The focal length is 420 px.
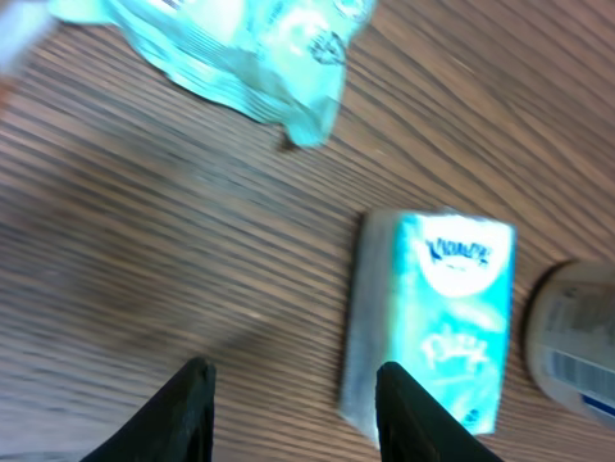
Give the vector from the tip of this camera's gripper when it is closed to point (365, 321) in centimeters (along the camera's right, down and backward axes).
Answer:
(2.0, -0.4, -4.4)

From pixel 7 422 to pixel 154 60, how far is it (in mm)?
107

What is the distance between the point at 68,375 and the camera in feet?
0.383

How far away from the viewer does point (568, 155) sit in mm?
188

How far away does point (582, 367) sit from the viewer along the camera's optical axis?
0.155 metres

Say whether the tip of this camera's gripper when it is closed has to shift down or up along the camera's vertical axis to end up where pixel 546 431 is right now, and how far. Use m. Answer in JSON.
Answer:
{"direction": "down", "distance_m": 0.060}

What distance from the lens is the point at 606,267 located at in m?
0.171

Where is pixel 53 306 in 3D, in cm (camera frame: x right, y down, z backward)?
(-7.0, 2.1, -11.4)

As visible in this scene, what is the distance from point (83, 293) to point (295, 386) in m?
0.074

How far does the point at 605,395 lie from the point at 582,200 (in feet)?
0.290

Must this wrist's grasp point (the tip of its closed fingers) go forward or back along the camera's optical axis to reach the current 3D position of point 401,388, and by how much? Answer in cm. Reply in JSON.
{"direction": "back", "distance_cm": 1.9}

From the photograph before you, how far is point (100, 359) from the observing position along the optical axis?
120mm

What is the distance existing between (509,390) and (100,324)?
168 millimetres

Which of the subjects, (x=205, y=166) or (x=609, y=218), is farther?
(x=609, y=218)

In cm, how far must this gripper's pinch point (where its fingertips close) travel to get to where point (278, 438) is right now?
6.1

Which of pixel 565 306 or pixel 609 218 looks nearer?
pixel 565 306

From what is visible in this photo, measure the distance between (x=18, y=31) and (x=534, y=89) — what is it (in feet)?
0.609

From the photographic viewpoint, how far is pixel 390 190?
153 mm

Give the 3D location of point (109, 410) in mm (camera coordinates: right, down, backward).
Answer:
(-58, 53, -121)

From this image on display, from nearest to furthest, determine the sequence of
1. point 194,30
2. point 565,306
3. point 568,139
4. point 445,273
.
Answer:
point 194,30 → point 445,273 → point 565,306 → point 568,139

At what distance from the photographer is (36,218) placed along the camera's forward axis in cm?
11.1

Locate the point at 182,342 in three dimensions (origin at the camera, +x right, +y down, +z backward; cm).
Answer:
(-3.9, 3.4, -12.8)

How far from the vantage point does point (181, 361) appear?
12.9cm

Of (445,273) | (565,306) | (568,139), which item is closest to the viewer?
(445,273)

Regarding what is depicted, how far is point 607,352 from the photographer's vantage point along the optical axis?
14.7 centimetres

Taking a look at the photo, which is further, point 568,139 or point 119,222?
point 568,139

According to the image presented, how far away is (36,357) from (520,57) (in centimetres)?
20.6
